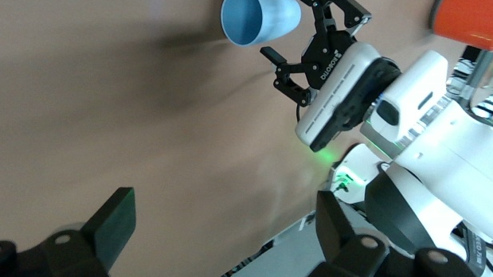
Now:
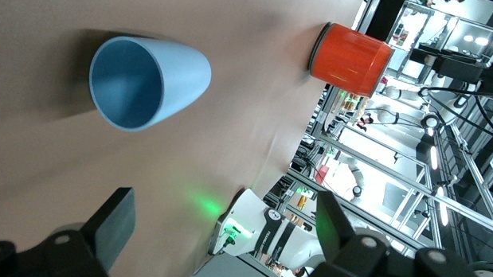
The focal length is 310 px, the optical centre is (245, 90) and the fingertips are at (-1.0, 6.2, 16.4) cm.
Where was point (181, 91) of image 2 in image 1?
[277, 23]
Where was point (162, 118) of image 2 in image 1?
[263, 38]
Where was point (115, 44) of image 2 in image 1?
out of view
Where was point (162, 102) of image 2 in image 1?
[262, 27]
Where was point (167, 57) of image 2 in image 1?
out of view
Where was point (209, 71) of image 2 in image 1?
[299, 13]
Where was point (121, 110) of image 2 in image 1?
[240, 37]
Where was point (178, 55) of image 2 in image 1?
out of view
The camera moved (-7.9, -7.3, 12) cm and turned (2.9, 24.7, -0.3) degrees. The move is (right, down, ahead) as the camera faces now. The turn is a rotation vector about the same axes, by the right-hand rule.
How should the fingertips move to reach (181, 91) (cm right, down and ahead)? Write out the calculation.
In image 1: (277, 23)
Lens distortion: small
Corrected for the turn = (277, 23) rotated by (-2.9, -24.7, 0.3) degrees = (140, 36)
Disparity in y = 36 − 91 = -55 px
Pixels from centre = 36 − 90 = -54 px
Depth = (focal length × move down − pixels from centre × move ahead) / disparity = (310 × (-7.3) − (-54) × 12) / (-55) = (-2263 − (-648)) / (-55) = -1615 / (-55) = 29.4 cm
Right of the camera = (x − centre x) × depth / focal length = (181 − 245) × 29.4 / 310 = -6.1 cm
Down from the camera = (y − centre y) × depth / focal length = (91 − 90) × 29.4 / 310 = 0.1 cm
Offset = (right, down, depth) − fingertips = (-6.1, 0.1, 29.4) − (-1.0, 6.2, 16.4) = (-5.1, -6.1, 13.0) cm
Would the fingertips close on that exact spot? no
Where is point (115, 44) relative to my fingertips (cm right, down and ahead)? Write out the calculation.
In image 1: out of view, so can't triangulate
Depth ≈ 25.9 cm
Right of the camera = (x − centre x) × depth / focal length = (115 − 245) × 25.9 / 310 = -10.9 cm
Down from the camera = (y − centre y) × depth / focal length = (44 − 90) × 25.9 / 310 = -3.8 cm
Offset = (right, down, depth) − fingertips = (-10.9, -3.8, 25.9) − (-1.0, 6.2, 16.4) = (-9.9, -10.0, 9.5) cm
Would the fingertips close on that exact spot? no
